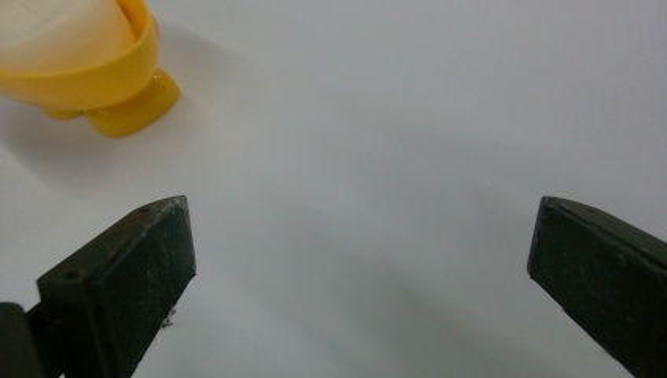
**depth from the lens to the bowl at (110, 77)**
152 mm

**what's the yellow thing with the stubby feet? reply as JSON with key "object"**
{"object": "small cup-shaped holder"}

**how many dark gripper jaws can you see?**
two jaws

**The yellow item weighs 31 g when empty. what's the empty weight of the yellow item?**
31 g

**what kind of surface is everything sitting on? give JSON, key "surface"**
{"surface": "smooth, plain white surface"}

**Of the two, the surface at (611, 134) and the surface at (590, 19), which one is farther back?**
The surface at (590, 19)

